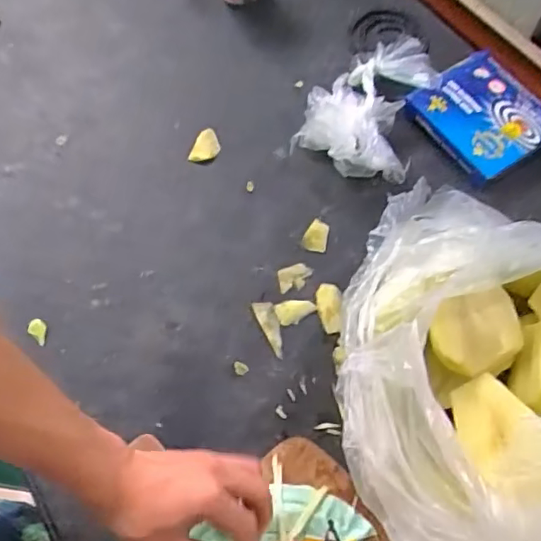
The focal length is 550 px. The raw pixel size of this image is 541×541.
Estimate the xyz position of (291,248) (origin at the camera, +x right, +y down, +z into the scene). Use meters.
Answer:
(0.024, -0.025, 0.646)

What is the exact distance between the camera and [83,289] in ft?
1.974

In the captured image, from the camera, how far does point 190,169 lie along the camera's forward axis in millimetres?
687

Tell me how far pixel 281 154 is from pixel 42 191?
0.293 metres

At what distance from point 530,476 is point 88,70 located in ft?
2.381

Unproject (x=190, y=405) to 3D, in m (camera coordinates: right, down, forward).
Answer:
(-0.081, 0.136, 0.559)

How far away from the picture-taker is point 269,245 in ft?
2.114

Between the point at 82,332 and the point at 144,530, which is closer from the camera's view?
the point at 144,530

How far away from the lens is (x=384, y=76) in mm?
744

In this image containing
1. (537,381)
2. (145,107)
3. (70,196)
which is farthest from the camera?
(145,107)

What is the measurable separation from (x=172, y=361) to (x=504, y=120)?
1.635ft

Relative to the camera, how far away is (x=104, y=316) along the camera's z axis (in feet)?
1.948

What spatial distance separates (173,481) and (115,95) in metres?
0.544

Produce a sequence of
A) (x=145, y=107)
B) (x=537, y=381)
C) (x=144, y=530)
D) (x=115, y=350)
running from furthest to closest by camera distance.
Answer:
(x=145, y=107)
(x=115, y=350)
(x=537, y=381)
(x=144, y=530)

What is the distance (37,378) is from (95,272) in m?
0.240

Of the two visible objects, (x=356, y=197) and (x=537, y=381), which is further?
(x=356, y=197)

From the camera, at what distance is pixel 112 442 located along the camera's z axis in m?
0.416

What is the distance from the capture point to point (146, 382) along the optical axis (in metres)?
0.566

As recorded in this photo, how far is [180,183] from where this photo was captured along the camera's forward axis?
67.6cm

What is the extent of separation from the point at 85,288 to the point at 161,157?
0.637 feet

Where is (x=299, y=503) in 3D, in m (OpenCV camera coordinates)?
(0.026, 0.207, 0.493)

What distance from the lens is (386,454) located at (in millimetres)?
412

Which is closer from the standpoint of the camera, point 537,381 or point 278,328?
point 537,381
